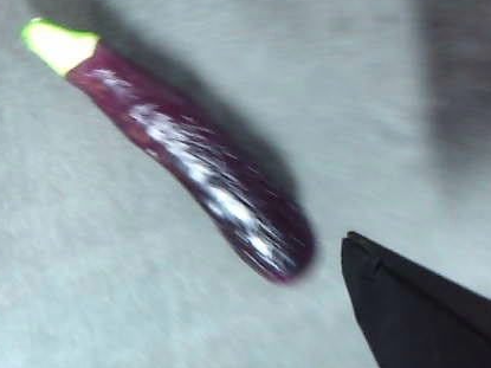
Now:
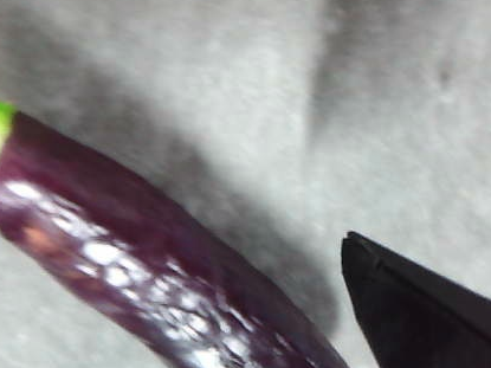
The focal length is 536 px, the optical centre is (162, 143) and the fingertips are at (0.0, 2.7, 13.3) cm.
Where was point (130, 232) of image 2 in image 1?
[159, 100]
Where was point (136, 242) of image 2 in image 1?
[162, 105]
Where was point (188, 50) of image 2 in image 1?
[187, 12]
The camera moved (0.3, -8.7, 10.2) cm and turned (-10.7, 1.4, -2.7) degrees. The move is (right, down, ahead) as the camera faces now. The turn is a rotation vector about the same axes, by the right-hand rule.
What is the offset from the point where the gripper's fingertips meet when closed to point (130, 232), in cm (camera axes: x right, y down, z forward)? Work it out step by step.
In image 1: (159, 100)
Lens distortion: small
Without the rotation = (159, 100) rotated by (10.7, -1.4, 2.7) degrees = (150, -4)
Disparity in y = -4 - 232 = -236 px
Pixels from centre = -4 - 143 = -147 px
Depth = (focal length * move down - pixels from centre * move ahead) / disparity = (536 * (-8.7) - (-147) * 10.2) / (-236) = (-4663.2 - (-1499.4)) / (-236) = -3163.8 / (-236) = 13.4 cm
Right of the camera = (x - centre x) * depth / focal length = (130 - 162) * 13.4 / 536 = -0.8 cm
Down from the camera = (y - centre y) * depth / focal length = (232 - 143) * 13.4 / 536 = 2.2 cm
From the fingertips = (right, down, depth) - fingertips = (-0.8, 2.2, 13.4) - (0.0, 2.7, 13.3) = (-0.8, -0.5, 0.1) cm
Would closing now pinch that exact spot? yes
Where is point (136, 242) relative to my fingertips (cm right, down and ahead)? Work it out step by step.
In image 1: (162, 105)
Lens distortion: small
Without the rotation = (162, 105) rotated by (10.7, -1.4, 2.7) degrees = (153, 2)
Disparity in y = 2 - 242 = -240 px
Pixels from centre = 2 - 143 = -141 px
Depth = (focal length * move down - pixels from centre * move ahead) / disparity = (536 * (-8.7) - (-141) * 10.2) / (-240) = (-4663.2 - (-1438.2)) / (-240) = -3225 / (-240) = 13.4 cm
Right of the camera = (x - centre x) * depth / focal length = (136 - 162) * 13.4 / 536 = -0.7 cm
Down from the camera = (y - centre y) * depth / focal length = (242 - 143) * 13.4 / 536 = 2.5 cm
From the fingertips = (right, down, depth) - fingertips = (-0.7, 2.5, 13.4) - (0.0, 2.7, 13.3) = (-0.7, -0.2, 0.1) cm
Would closing now pinch that exact spot? yes
